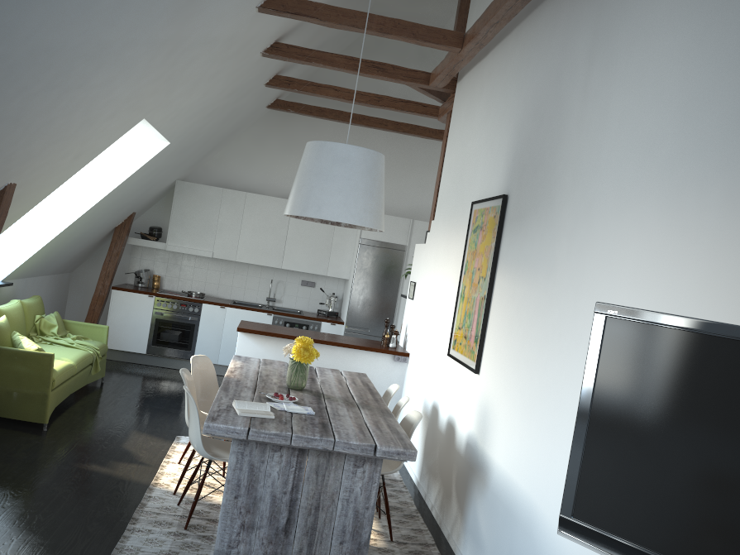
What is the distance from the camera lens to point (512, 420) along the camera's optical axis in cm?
403

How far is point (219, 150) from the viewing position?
384 inches

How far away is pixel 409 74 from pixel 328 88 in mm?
1506

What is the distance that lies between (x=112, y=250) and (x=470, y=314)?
18.5ft

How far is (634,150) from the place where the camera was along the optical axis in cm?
310

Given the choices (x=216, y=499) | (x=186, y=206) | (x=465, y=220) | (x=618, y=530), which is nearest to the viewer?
(x=618, y=530)

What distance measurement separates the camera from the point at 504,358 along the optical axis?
14.2 feet

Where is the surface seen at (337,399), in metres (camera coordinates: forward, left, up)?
(4.95, 0.22, -0.82)

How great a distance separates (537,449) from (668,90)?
1774mm

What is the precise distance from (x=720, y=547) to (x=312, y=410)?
2995mm

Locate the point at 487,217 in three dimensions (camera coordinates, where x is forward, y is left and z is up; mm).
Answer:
(5067, -811, 411)

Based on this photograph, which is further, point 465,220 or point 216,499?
point 465,220

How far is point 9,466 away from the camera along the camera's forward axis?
16.0ft

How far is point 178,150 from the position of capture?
795cm

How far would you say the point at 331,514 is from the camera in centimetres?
407

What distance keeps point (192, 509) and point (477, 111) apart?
373 cm

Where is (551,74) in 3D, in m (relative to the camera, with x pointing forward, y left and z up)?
(4.31, -1.07, 1.19)

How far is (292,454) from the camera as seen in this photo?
4.03 m

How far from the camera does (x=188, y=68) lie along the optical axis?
5652 millimetres

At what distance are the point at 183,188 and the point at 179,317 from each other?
1.66 metres

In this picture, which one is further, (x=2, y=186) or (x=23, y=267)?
(x=23, y=267)

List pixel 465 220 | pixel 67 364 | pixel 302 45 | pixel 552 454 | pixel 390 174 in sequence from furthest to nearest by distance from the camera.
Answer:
pixel 390 174
pixel 302 45
pixel 67 364
pixel 465 220
pixel 552 454
